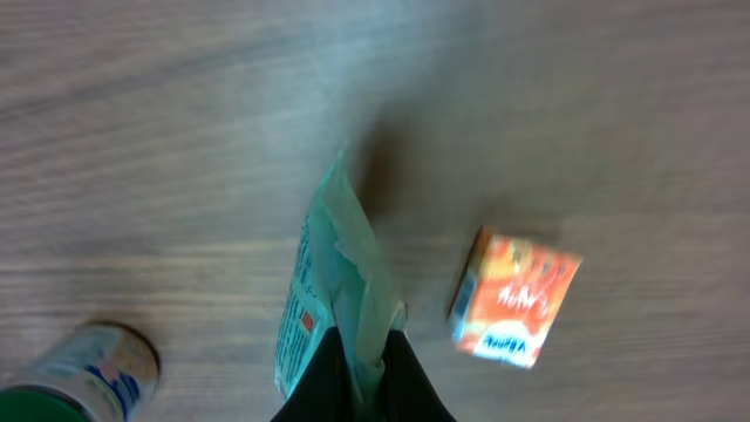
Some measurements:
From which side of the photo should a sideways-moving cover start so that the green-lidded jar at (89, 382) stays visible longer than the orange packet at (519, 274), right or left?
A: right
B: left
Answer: A
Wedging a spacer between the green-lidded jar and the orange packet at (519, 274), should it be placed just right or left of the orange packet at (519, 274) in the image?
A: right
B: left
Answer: B
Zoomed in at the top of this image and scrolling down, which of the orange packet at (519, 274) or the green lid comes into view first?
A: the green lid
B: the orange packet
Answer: B
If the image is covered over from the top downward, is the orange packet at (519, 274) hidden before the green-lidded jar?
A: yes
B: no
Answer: A
